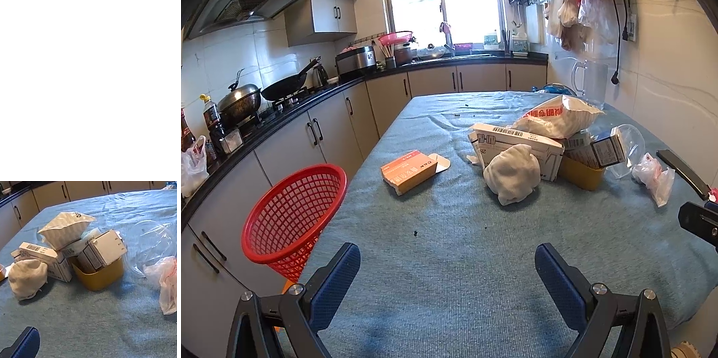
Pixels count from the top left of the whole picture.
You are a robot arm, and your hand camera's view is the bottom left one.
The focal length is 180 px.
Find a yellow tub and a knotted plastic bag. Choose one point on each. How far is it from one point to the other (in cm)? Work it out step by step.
Yellow tub: at (100, 271), depth ~ 23.8 cm
Knotted plastic bag: at (174, 283), depth ~ 18.2 cm
Difference in the image plane ~ 8.2 cm
Depth difference = 23.8 - 18.2 = 5.6 cm
Straight-line distance = sqrt(difference in the image plane**2 + depth difference**2) = sqrt(8.2**2 + 5.6**2) = 9.9 cm
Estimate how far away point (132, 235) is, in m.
0.360
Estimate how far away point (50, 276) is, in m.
0.293
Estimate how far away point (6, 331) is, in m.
0.210
